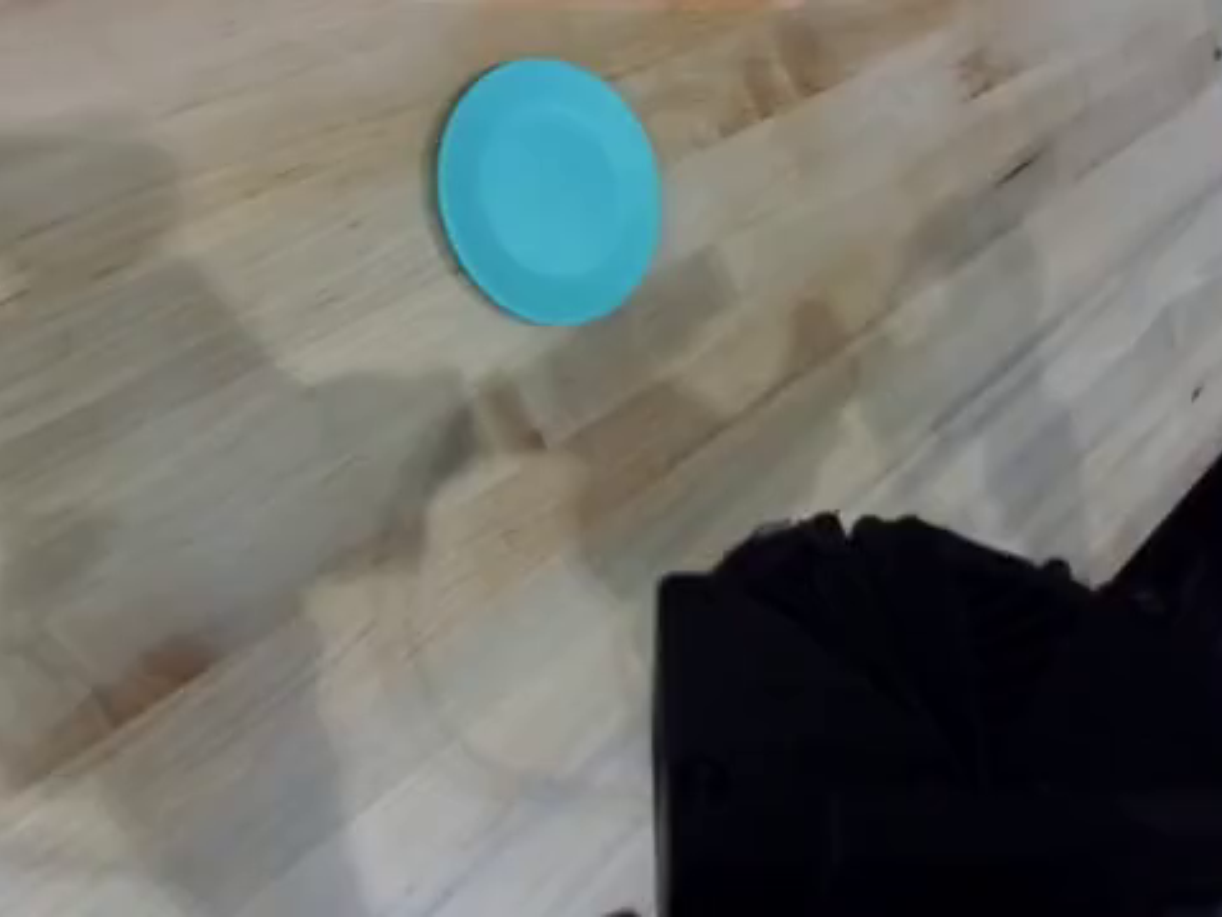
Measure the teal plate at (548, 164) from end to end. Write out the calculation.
Physical size: about 11.4 cm
Opposite edges: (549, 62), (549, 324)
Apparent size = 324 - 62 = 262 px
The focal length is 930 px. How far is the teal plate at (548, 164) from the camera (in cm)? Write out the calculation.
Distance = focal length * physical size / apparent size = 930 * 11.4 / 262 = 40.5 cm
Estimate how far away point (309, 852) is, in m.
0.38
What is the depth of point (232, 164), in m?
0.34
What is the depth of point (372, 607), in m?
0.39
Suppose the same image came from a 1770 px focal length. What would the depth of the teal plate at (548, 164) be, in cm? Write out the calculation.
Distance = focal length * physical size / apparent size = 1770 * 11.4 / 262 = 77.0 cm
